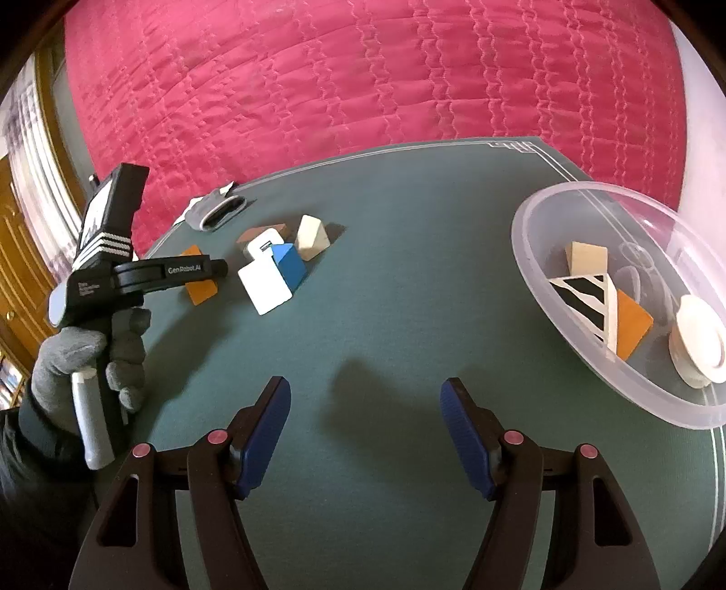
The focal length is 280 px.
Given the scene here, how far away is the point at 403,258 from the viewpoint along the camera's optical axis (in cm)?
21.6

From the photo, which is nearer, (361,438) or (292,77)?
(361,438)

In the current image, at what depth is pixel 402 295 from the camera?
0.189m

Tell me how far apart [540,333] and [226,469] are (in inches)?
6.46

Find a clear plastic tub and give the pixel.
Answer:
(590, 363)

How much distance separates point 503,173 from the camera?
0.290 m

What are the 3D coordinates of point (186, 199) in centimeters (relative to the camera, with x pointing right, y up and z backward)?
(-46.4, 28.4, -58.4)

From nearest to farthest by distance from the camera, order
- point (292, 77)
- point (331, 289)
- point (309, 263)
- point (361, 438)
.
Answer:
point (361, 438)
point (331, 289)
point (309, 263)
point (292, 77)

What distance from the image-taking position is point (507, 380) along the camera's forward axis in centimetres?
12.8

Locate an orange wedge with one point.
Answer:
[633, 325]

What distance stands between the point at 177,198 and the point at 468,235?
0.729 metres

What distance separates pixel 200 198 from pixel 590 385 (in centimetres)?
75.1

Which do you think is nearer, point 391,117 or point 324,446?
point 324,446

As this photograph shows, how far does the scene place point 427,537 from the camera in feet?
0.284

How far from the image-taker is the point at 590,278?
0.100m

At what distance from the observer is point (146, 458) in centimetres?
5.4

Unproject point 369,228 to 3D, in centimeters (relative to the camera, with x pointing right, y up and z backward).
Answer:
(0.5, 7.5, -26.0)

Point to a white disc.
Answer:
(697, 347)

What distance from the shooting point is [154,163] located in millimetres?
514

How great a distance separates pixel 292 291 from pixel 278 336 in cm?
4.5
